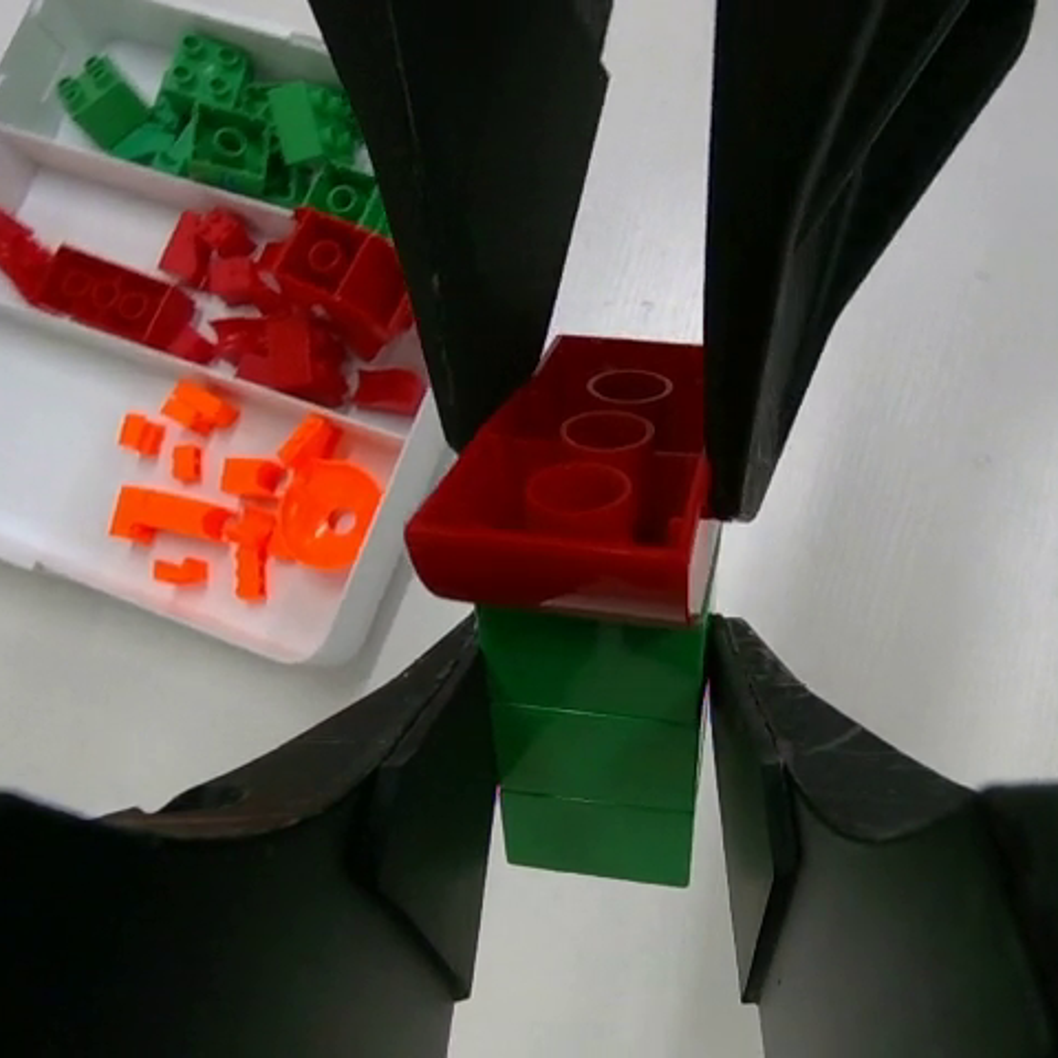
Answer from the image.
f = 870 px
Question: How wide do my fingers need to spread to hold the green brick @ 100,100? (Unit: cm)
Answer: About 3.0 cm

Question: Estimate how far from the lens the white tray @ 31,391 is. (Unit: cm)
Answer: About 41.5 cm

